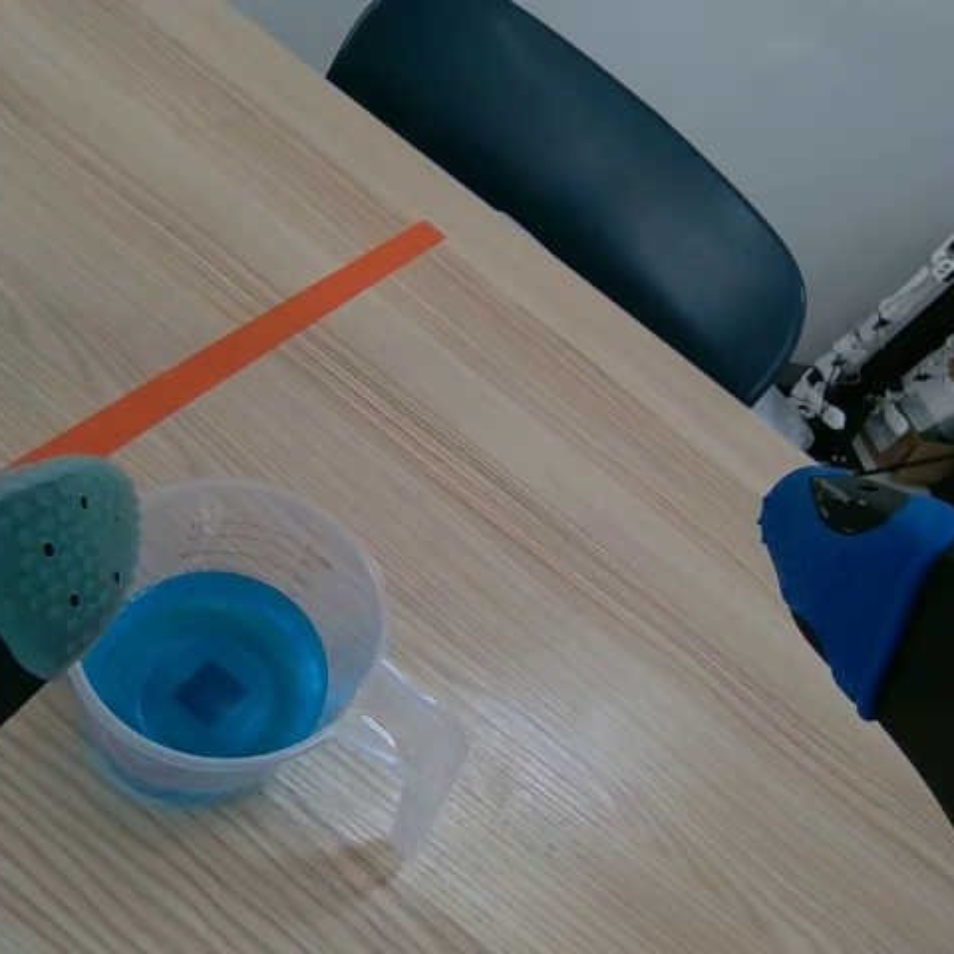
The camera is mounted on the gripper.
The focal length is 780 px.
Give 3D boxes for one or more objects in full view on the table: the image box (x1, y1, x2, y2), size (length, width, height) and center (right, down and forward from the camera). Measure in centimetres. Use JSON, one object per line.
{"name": "clear plastic measuring cup", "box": [70, 481, 467, 855], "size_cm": [14.0, 8.9, 8.4], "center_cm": [-5.7, 7.4, 27.9]}

